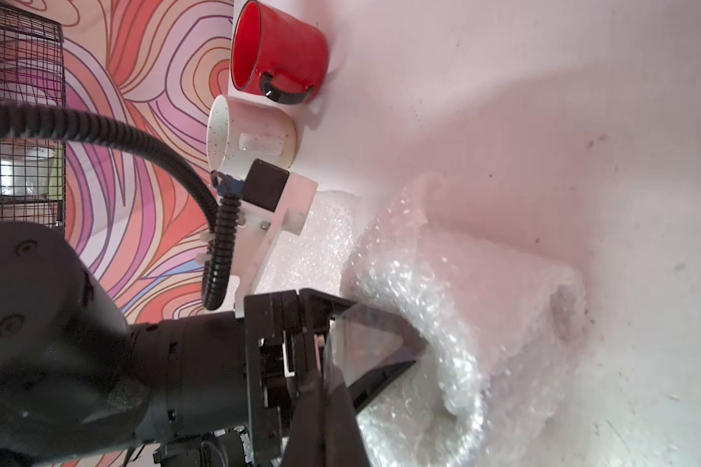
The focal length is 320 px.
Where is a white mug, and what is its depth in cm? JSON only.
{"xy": [249, 130], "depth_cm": 36.5}
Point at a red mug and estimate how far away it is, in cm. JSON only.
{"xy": [278, 58], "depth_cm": 32.8}
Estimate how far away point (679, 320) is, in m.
0.142
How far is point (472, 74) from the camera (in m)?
0.228
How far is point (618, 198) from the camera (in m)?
0.161
